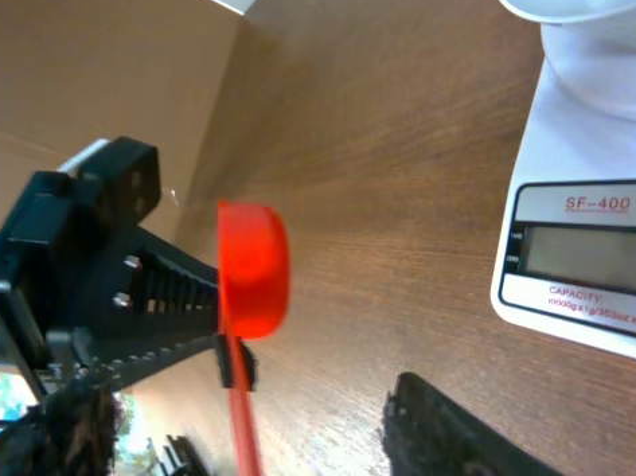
Which way should the grey display seen at (620, 260) slide to reach the nearer side edge of the photo, right or left?
Right

To move the grey display seen at (620, 260) farther from the middle of the picture, which way would it have to go, left or right?
Right

In a horizontally flipped print of this photo, which half, left or right, should you tell a friend to check for the white scale seen at (590, 285)?
Left

